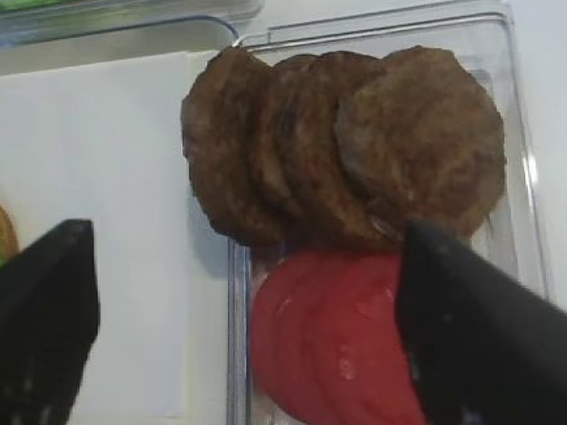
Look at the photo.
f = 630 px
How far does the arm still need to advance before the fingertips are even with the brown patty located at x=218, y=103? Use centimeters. about 16.0 centimetres
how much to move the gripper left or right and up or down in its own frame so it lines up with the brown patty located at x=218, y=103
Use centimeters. 1.2 centimetres left / 2.1 centimetres down
